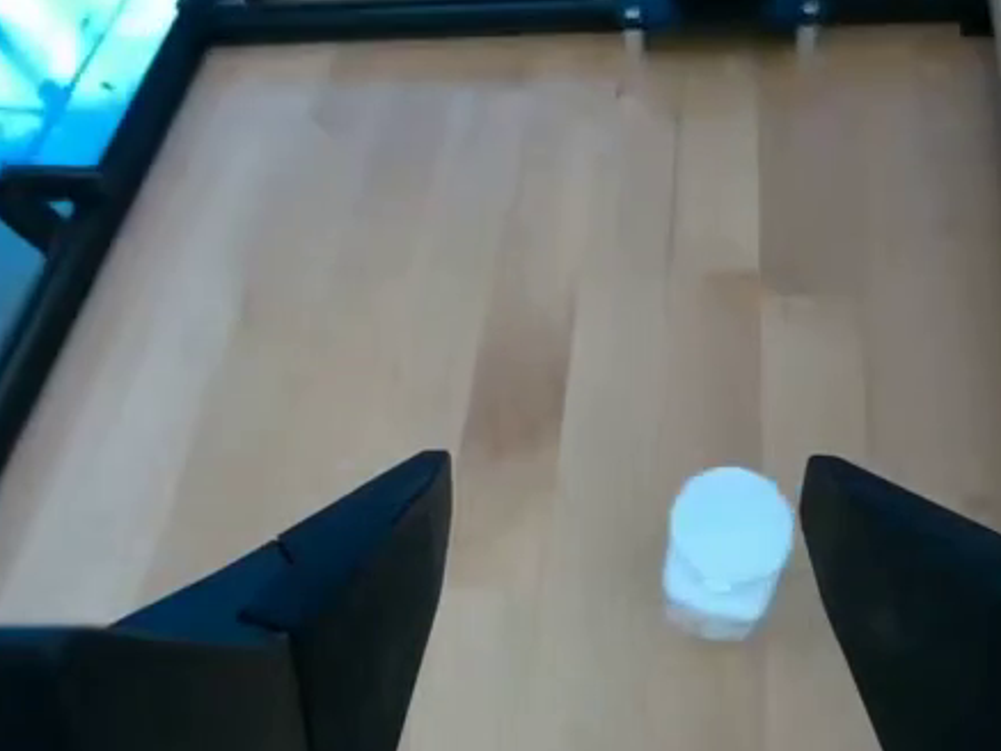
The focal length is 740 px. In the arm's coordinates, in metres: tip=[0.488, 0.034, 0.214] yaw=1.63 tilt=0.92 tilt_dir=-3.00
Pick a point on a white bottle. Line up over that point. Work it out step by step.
White bottle: at (731, 518)
Where the gripper would land: (654, 705)
Error right in the picture ≈ 0.030 m
Error up in the picture ≈ 0.043 m
Picture right, in the arm's axes = (cos(yaw), sin(yaw)) = (cos(1.63), sin(1.63)) = (-0.059, 0.998)
Picture up, in the arm's axes = (-sin(yaw), cos(yaw)) = (-0.998, -0.059)
Move = error right × picture right + error up × picture up = 0.030 × (-0.059, 0.998) + 0.043 × (-0.998, -0.059) = (-0.045, 0.027) m
Target = tip + move = (0.488, 0.034) + (-0.045, 0.027) = (0.443, 0.061) m
Length of the move = √((-0.045)² + 0.027²) = 0.052 m
Lined up to begin with (within 0.02 m)? 0.052 ≥ 0.02, so no
